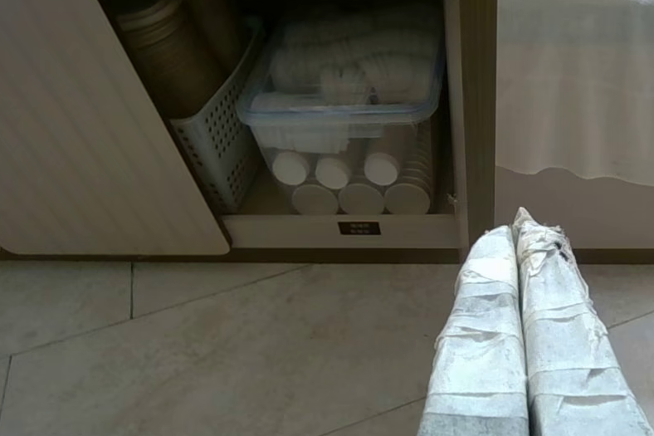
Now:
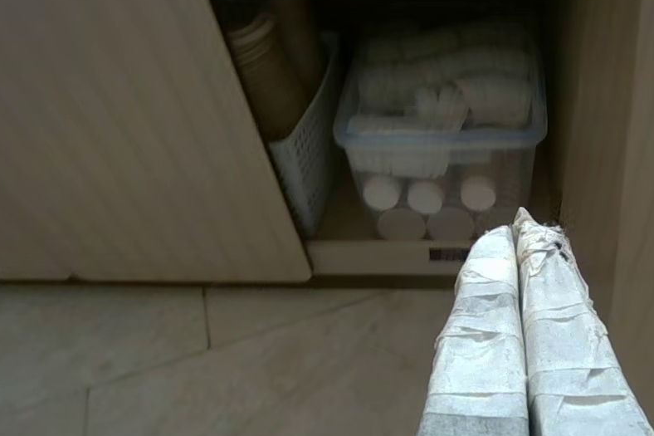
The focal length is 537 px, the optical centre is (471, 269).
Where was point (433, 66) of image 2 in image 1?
[344, 48]
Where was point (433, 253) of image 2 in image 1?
[343, 227]
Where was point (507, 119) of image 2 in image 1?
[409, 96]
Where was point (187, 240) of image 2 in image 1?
[105, 213]
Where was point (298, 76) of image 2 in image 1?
[213, 58]
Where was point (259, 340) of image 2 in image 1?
[179, 310]
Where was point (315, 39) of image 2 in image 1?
[235, 23]
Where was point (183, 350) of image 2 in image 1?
[107, 319]
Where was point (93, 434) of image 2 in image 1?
[12, 397]
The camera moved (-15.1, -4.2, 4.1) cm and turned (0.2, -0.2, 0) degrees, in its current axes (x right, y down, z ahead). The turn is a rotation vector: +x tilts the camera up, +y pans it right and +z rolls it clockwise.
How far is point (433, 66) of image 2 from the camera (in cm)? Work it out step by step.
In image 1: (344, 48)
Lens distortion: small
With the camera's turn undone = (344, 48) rotated by (-0.2, 0.2, 0) degrees = (346, 50)
Disparity in x = 346 - 433 = -87 px
Pixels from centre = 346 - 471 = -125 px
Depth = (focal length · move right - pixels from centre · move ahead) / disparity = (537 · (-15.1) - (-125) · 4.1) / (-87) = (-8108.7 - (-512.5)) / (-87) = -7596.2 / (-87) = 87.3 cm
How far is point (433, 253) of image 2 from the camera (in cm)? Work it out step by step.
In image 1: (343, 227)
Lens distortion: small
With the camera's turn undone = (343, 227) rotated by (-0.2, 0.2, 0) degrees = (345, 229)
Disparity in x = 345 - 433 = -88 px
Pixels from centre = 345 - 471 = -126 px
Depth = (focal length · move right - pixels from centre · move ahead) / disparity = (537 · (-15.1) - (-126) · 4.1) / (-88) = (-8108.7 - (-516.6)) / (-88) = -7592.1 / (-88) = 86.3 cm
